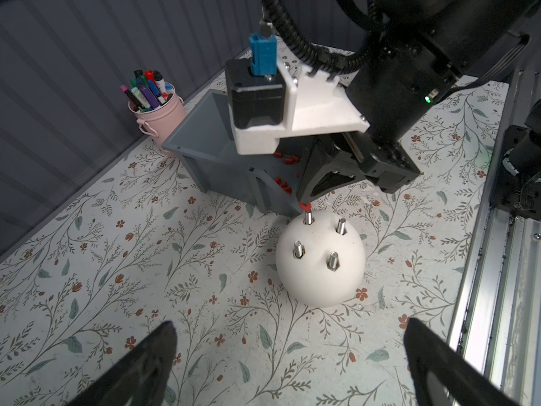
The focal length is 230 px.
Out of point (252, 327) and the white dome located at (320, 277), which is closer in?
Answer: the white dome located at (320, 277)
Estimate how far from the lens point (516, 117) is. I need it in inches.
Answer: approx. 17.5 in
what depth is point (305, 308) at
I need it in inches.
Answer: approx. 13.2 in
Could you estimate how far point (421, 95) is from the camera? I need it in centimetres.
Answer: approx. 13.6 cm
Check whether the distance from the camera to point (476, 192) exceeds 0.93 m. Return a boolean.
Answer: false
